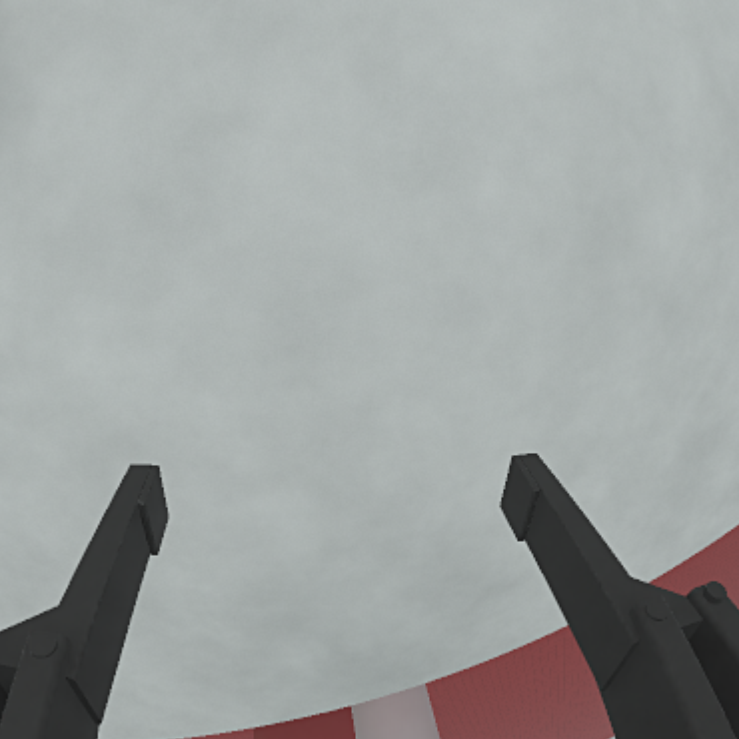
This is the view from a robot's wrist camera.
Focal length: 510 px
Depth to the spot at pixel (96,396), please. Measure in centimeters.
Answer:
20.4 cm
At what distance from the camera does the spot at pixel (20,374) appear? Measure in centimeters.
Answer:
19.2 cm
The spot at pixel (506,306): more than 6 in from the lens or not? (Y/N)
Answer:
Y
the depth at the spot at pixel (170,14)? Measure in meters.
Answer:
0.147 m
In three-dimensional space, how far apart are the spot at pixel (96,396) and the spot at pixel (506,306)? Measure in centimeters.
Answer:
19.1 cm
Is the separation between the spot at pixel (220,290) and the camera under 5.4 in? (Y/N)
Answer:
N
